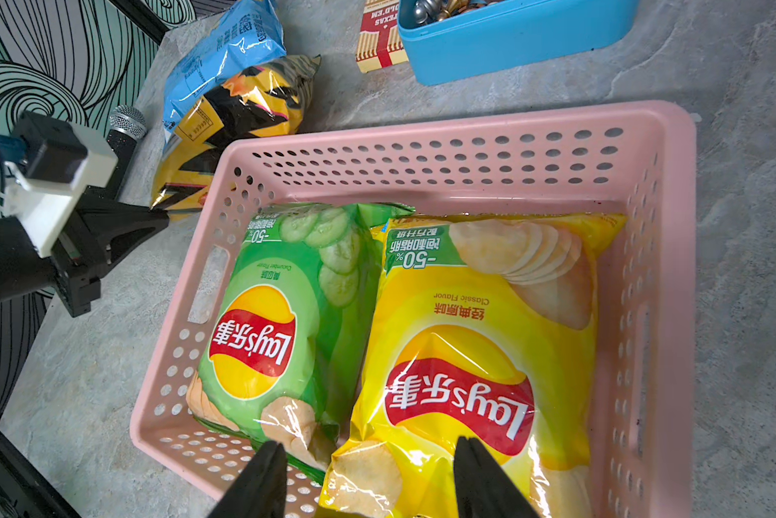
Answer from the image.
1. How much left-right adjustment before the fingers are lined up with the green bag at (285, 322) (mm)?
left by 58
2. I want to touch the basket at (474, 130). How should I move, in my own frame (mm)?
right by 72, up by 63 and forward by 173
3. Along the tool's pointing axis, how far past the tip is the green bag at (285, 322) (mm)? Just the number.
138
4. How far are the fingers' ends from the yellow bag at (486, 343) (mm)? Just the number.
110
